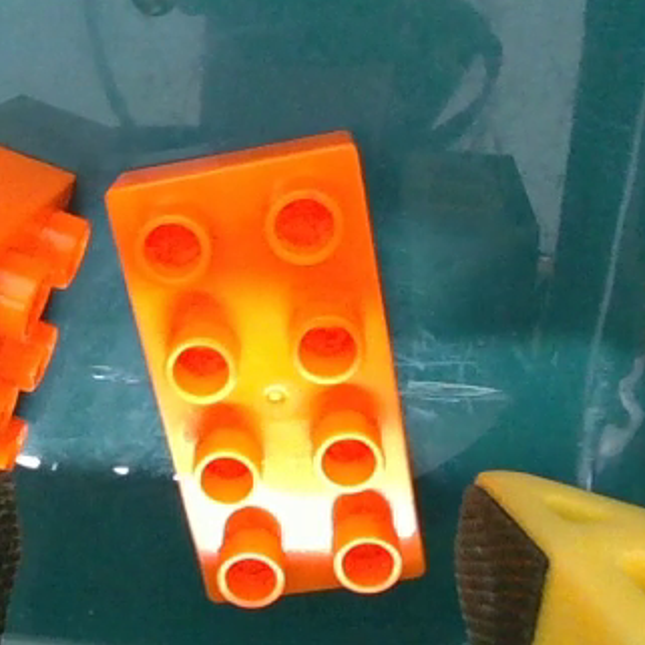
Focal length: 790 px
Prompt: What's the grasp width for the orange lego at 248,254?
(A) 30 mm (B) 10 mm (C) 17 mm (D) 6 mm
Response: (A)

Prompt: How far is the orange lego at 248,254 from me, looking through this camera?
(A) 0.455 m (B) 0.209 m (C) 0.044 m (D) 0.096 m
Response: (D)

